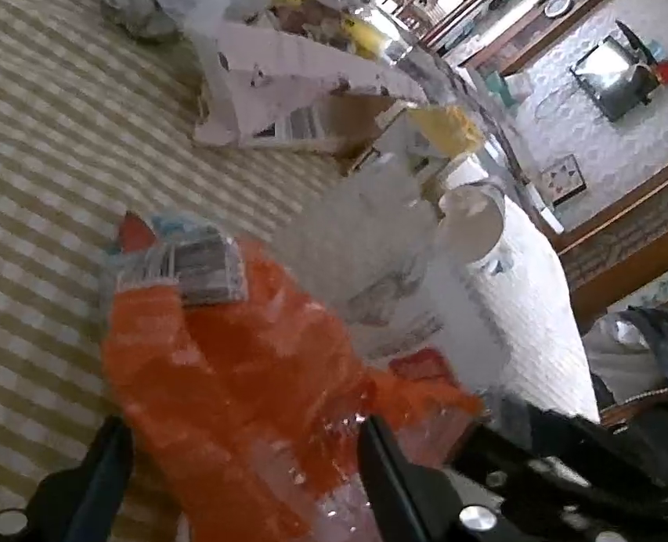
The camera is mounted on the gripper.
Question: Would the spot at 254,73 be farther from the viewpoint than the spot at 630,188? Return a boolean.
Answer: False

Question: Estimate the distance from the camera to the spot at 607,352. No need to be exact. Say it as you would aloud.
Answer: Eighty-three centimetres.

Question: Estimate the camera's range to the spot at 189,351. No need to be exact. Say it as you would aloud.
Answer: Nine centimetres.

